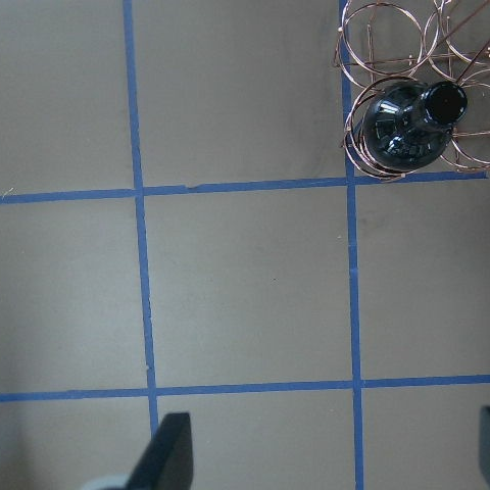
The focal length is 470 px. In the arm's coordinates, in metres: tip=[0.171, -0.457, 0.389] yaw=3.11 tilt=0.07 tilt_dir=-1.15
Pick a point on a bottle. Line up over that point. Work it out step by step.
Bottle: pixel (411, 140)
Where the gripper would land: (319, 285)
Gap right in the picture ≈ 0.069 m
Gap up in the picture ≈ 0.131 m
Picture right, in the arm's axes = (cos(yaw), sin(yaw)) = (cos(3.11), sin(3.11)) = (-1.000, 0.032)
Picture up, in the arm's axes = (-sin(yaw), cos(yaw)) = (-0.032, -1.000)
Move = gap right * picture right + gap up * picture up = 0.069 * (-1.000, 0.032) + 0.131 * (-0.032, -1.000) = (-0.073, -0.129) m
New position = tip + move = (0.171, -0.457) + (-0.073, -0.129) = (0.098, -0.586) m
Length of the move = sqrt((-0.073)^2 + (-0.129)^2) = 0.148 m
Lined up to begin with (within 0.02 m)? 0.148 >= 0.02, so no
